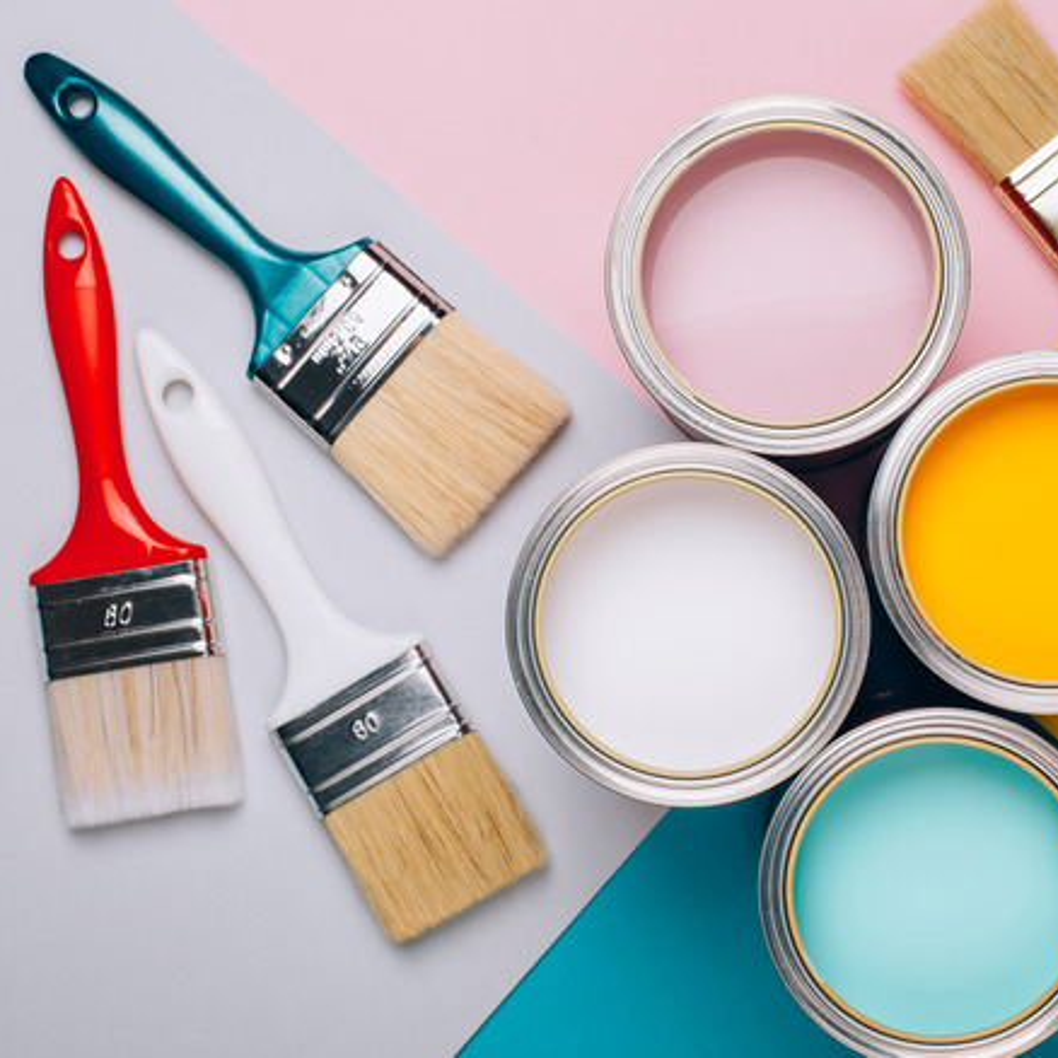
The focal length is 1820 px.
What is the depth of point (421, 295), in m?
0.59
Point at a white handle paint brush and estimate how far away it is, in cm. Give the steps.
Position in the image: (349, 694)
Opposite edges: (141, 336), (474, 902)
Size in pixels = √((474 - 141)² + (902 - 336)²) = 657 px
True size ≈ 21.5 cm
Distance from the camera = focal length × true size / size in pixels = 1820 × 21.5 / 657 = 59.6 cm
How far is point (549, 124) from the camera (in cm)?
61.2
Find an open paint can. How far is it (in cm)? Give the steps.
Position in the image: (786, 278)
Opposite edges: (646, 390), (931, 163)
Size in pixels = √((931 - 646)² + (390 - 163)²) = 364 px
True size ≈ 10.7 cm
Distance from the camera = focal length × true size / size in pixels = 1820 × 10.7 / 364 = 53.5 cm
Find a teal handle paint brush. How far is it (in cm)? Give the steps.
Position in the image: (339, 334)
Opposite edges: (30, 59), (508, 484)
Size in pixels = √((508 - 30)² + (484 - 59)²) = 640 px
True size ≈ 20.9 cm
Distance from the camera = focal length × true size / size in pixels = 1820 × 20.9 / 640 = 59.4 cm
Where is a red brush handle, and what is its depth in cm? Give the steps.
Position in the image: (95, 407)
Opposite edges: (61, 179), (119, 571)
Size in pixels = √((119 - 61)² + (571 - 179)²) = 396 px
True size ≈ 13.2 cm
Distance from the camera = focal length × true size / size in pixels = 1820 × 13.2 / 396 = 60.7 cm
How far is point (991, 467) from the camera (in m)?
0.52
